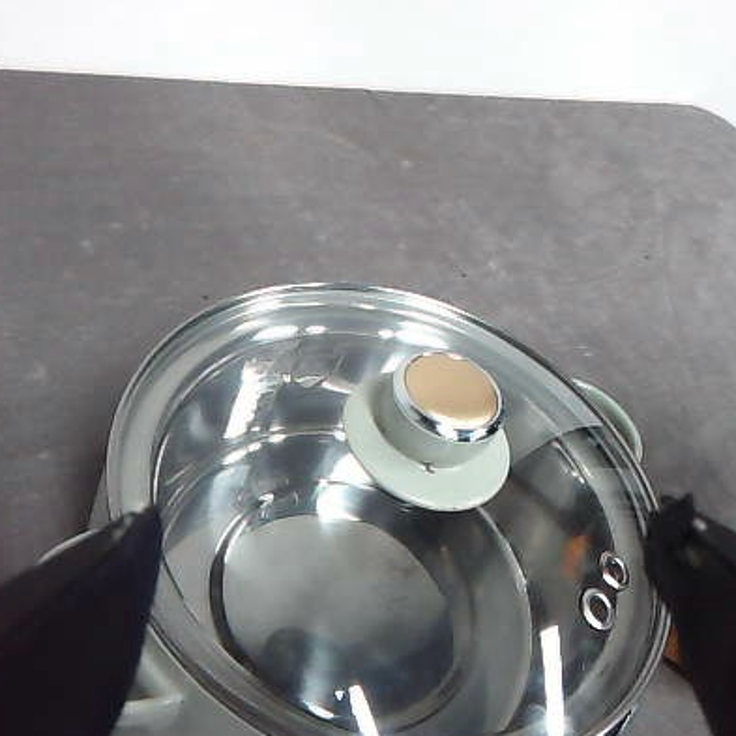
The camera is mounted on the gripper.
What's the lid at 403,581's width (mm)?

Approximately 232 millimetres

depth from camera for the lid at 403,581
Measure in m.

Approximately 0.462 metres

